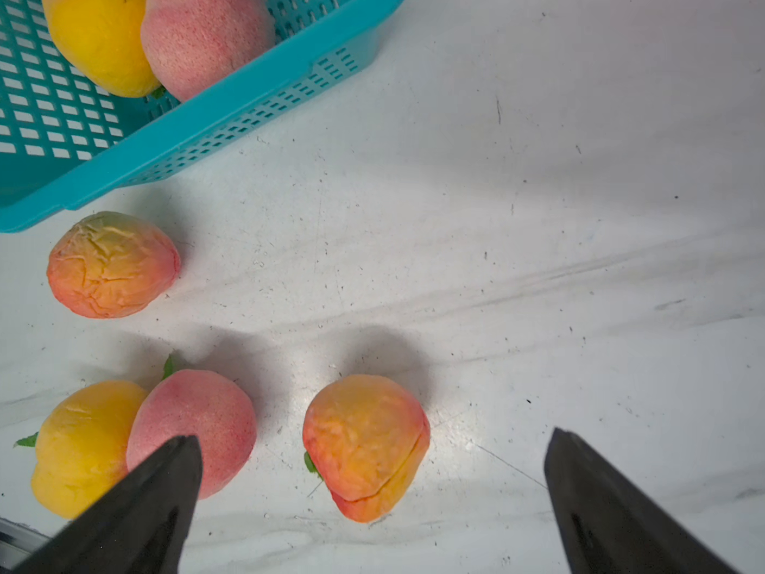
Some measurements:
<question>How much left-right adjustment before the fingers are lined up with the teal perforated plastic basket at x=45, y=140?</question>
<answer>About 20.8 centimeters to the left, I think.</answer>
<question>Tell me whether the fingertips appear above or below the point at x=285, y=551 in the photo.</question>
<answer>In the photo, the fingertips are above the point at x=285, y=551.</answer>
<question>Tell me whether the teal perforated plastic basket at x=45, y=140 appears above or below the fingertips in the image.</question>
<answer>The teal perforated plastic basket at x=45, y=140 appears above the fingertips in the image.</answer>
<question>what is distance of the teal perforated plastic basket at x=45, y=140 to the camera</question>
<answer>It's about 23.0 centimeters away.</answer>
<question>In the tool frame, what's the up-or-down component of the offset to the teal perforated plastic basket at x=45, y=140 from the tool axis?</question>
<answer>Jog 4.2 centimeters up.</answer>
